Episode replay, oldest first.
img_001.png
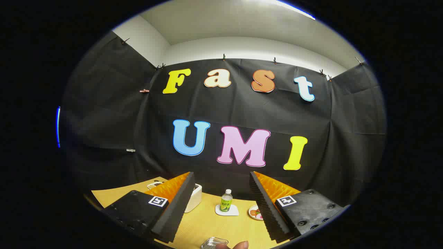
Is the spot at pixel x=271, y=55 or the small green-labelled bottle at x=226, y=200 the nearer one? small green-labelled bottle at x=226, y=200
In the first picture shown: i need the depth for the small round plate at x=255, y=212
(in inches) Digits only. 19.7
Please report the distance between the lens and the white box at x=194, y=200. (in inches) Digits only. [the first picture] 20.2
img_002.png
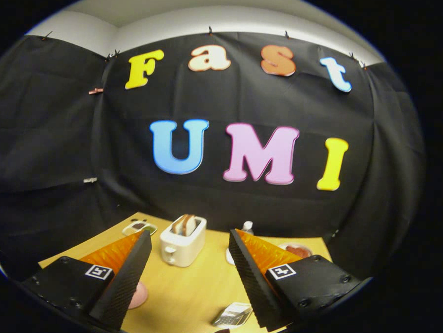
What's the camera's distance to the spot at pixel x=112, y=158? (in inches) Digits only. 37.0
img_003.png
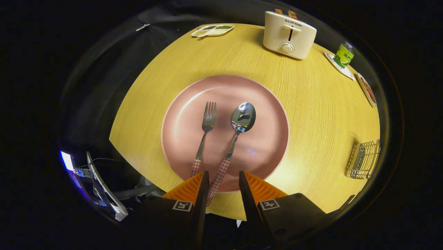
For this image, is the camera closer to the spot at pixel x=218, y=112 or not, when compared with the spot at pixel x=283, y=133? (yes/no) no
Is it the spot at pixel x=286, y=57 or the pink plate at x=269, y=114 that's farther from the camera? spot at pixel x=286, y=57
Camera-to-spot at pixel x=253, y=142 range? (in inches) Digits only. 6.9
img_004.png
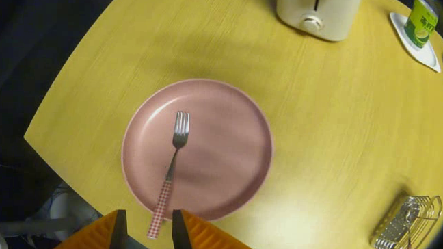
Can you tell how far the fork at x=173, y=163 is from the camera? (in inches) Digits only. 12.0
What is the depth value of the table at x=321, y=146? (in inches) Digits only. 11.3
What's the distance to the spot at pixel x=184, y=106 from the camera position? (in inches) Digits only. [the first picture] 36.8
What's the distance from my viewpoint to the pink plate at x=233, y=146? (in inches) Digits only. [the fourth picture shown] 11.9
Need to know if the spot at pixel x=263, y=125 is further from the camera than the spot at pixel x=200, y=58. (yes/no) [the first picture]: no
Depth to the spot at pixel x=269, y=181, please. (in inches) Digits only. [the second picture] 31.4
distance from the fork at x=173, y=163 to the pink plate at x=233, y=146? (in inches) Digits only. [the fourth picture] 3.5
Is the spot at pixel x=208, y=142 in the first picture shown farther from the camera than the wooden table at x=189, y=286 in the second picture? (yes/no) yes
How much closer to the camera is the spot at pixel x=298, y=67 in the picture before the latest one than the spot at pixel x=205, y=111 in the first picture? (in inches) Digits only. 27.3
